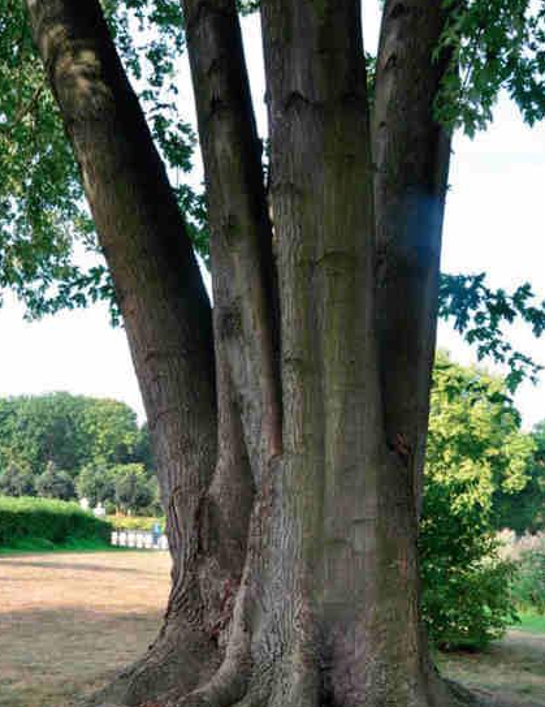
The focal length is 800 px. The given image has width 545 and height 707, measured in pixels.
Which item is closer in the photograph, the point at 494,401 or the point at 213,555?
the point at 213,555

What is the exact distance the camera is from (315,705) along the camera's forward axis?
4.08 meters

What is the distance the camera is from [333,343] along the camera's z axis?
416 centimetres

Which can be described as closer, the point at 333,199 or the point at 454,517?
the point at 333,199

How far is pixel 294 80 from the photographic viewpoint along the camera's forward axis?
13.3 ft

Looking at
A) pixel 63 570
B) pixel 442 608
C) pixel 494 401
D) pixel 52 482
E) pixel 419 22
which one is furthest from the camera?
pixel 52 482

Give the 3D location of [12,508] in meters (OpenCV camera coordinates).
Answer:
(-10.71, 6.37, 32.52)

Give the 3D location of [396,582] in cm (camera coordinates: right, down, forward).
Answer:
(67, 125, 433)

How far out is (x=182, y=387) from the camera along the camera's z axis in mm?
5078

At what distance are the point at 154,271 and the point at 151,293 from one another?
14cm

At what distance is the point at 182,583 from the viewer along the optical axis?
200 inches

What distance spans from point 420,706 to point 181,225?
3283 millimetres

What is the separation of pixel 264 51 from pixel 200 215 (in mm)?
3928

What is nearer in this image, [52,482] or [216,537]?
[216,537]

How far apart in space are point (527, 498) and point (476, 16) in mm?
50083

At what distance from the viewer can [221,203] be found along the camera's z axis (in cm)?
473

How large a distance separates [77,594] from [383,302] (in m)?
12.3

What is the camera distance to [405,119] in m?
4.79

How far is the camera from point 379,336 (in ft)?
15.5

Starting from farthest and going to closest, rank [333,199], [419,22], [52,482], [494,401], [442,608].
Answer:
[52,482]
[442,608]
[494,401]
[419,22]
[333,199]

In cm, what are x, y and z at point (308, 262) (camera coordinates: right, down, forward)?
(18, -46, 410)

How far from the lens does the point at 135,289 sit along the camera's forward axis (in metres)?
5.06

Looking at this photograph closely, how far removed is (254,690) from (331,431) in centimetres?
146
